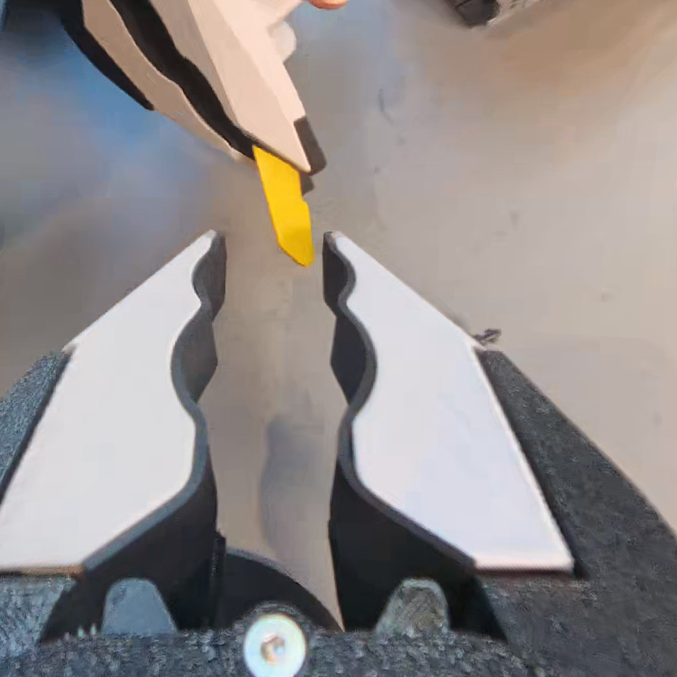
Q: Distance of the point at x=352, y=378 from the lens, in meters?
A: 0.111 m
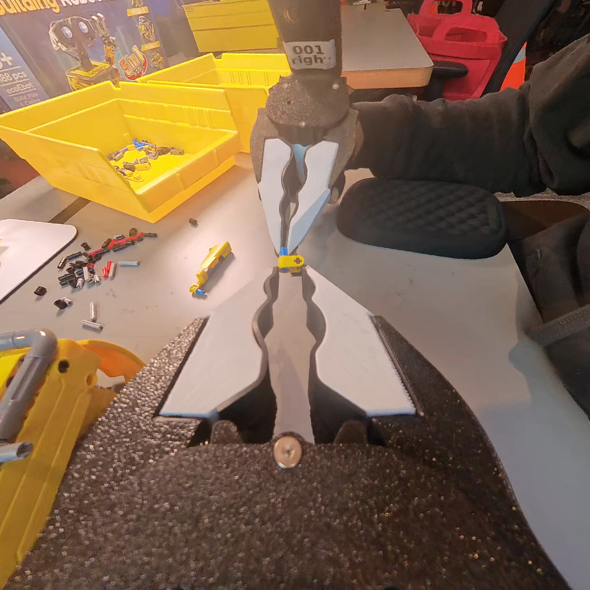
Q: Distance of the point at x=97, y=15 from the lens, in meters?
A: 0.431 m
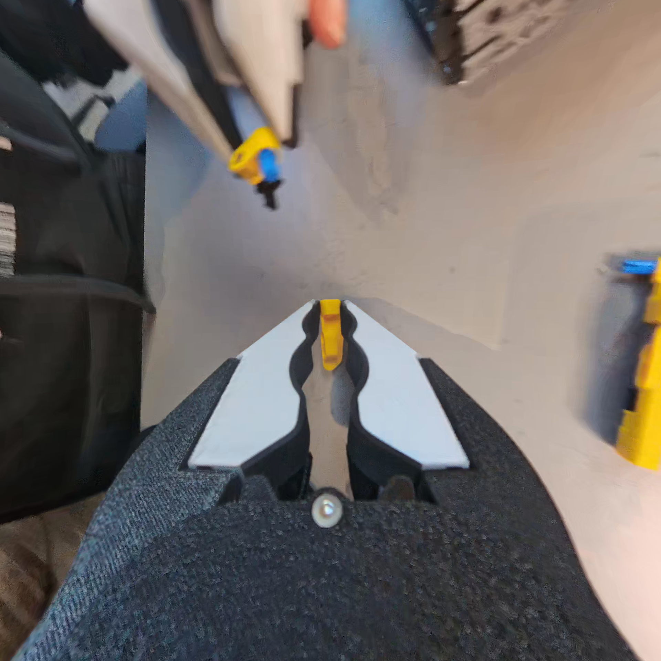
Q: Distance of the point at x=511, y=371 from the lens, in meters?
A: 0.120 m
